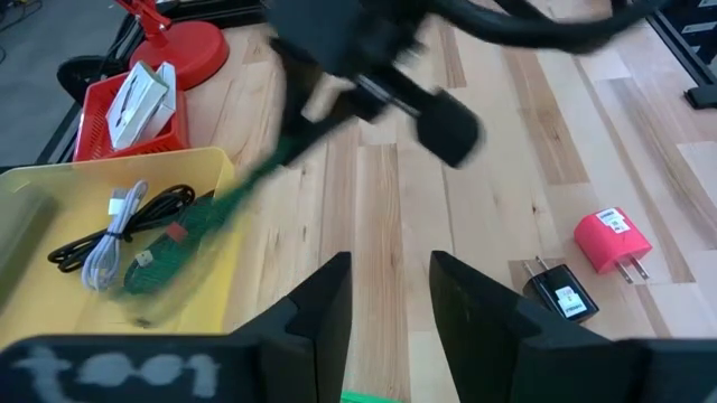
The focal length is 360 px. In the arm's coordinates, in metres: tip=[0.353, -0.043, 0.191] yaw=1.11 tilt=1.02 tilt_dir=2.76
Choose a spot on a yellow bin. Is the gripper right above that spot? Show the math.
Yellow bin: at (50, 307)
Going straight down, the gripper lands at: (411, 396)
Gap right in the image ≈ -0.340 m
Gap up in the image ≈ 0.085 m
Image right, in the arm's axes = (cos(yaw), sin(yaw)) = (cos(1.11), sin(1.11)) = (0.445, 0.896)
Image up, in the arm's axes = (-sin(yaw), cos(yaw)) = (-0.896, 0.445)
Move = gap right * image right + gap up * image up = -0.340 * (0.445, 0.896) + 0.085 * (-0.896, 0.445) = (-0.227, -0.267) m
Goal = tip + move = (0.353, -0.043) + (-0.227, -0.267) = (0.126, -0.310) m
Distance to move = sqrt((-0.227)^2 + (-0.267)^2) = 0.350 m
Lined up (within 0.02 m)? 0.350 >= 0.02, so no
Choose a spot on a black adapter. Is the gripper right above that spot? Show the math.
Black adapter: at (553, 287)
Going straight down, the gripper lands at: (411, 396)
Gap right in the image ≈ 0.108 m
Gap up in the image ≈ 0.061 m
Image right, in the arm's axes = (cos(yaw), sin(yaw)) = (cos(1.11), sin(1.11)) = (0.445, 0.896)
Image up, in the arm's axes = (-sin(yaw), cos(yaw)) = (-0.896, 0.445)
Move = gap right * image right + gap up * image up = 0.108 * (0.445, 0.896) + 0.061 * (-0.896, 0.445) = (-0.007, 0.124) m
Goal = tip + move = (0.353, -0.043) + (-0.007, 0.124) = (0.346, 0.081) m
Distance to move = sqrt((-0.007)^2 + 0.124^2) = 0.124 m
Lined up (within 0.02 m)? 0.124 >= 0.02, so no
